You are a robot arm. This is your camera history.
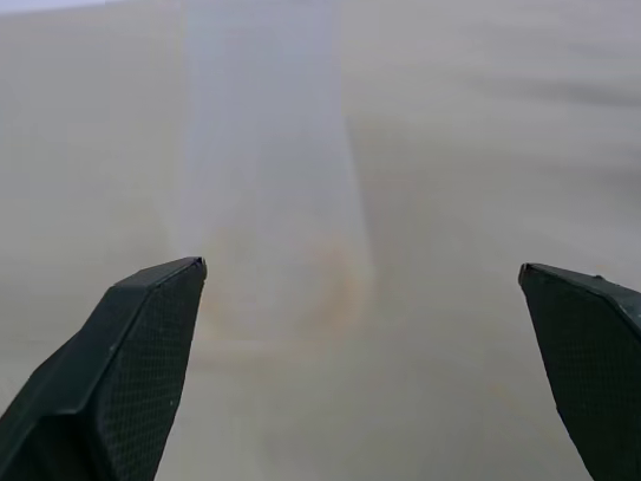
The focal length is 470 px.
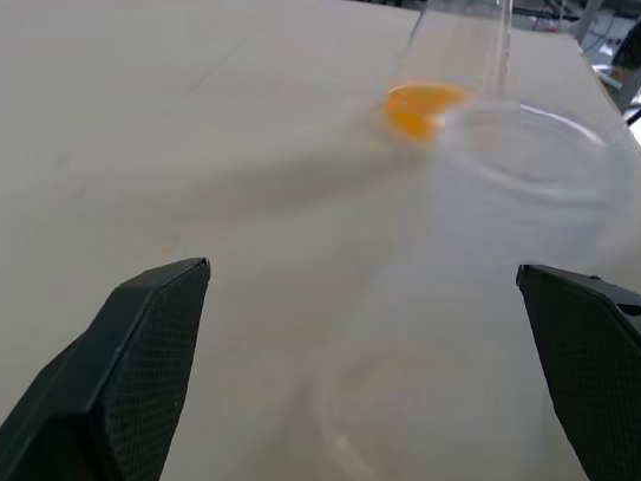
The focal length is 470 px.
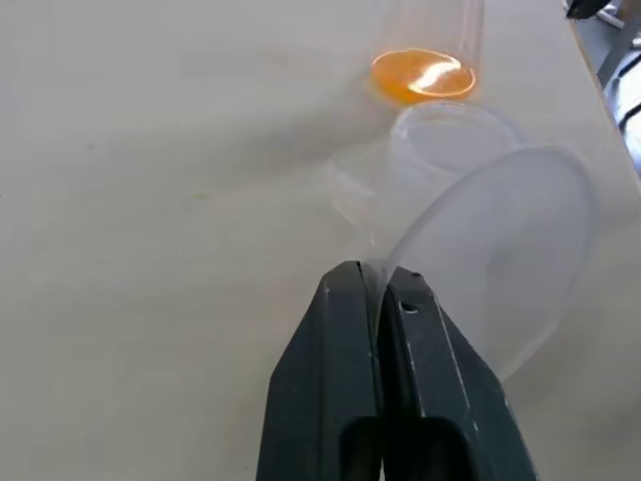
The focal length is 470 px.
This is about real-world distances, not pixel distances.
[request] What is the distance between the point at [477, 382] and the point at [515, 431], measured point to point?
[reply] 0.8 cm.
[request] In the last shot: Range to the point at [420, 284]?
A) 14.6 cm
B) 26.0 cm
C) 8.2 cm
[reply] C
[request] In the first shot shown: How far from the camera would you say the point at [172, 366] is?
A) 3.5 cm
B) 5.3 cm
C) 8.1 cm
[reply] C
